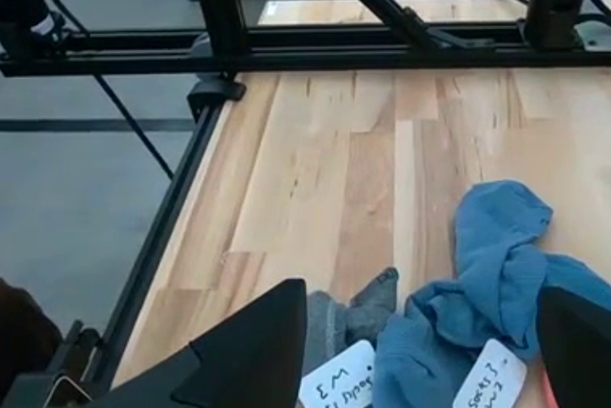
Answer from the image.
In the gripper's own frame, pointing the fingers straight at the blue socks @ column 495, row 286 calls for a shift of 6cm right and 10cm down.
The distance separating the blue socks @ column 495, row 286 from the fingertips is 23cm.
